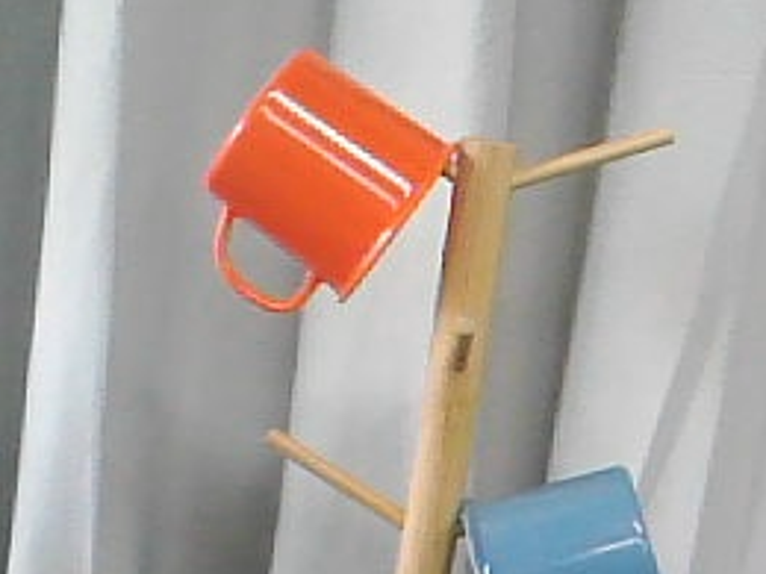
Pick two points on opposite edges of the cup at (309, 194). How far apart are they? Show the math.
Physical size ~ 6.8 cm
Opposite edges: (229, 140), (388, 247)
Size in the image = sqrt((388 - 229)**2 + (247 - 140)**2) = 192 px
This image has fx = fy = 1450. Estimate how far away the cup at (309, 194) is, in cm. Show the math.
Distance = focal length * physical size / size in the image = 1450 * 6.8 / 192 = 51.4 cm
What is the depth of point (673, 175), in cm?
67.3
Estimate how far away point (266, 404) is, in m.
0.76
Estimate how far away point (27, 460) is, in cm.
74.4
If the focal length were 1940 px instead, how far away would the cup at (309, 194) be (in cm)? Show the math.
Distance = focal length * physical size / size in the image = 1940 * 6.8 / 192 = 68.7 cm
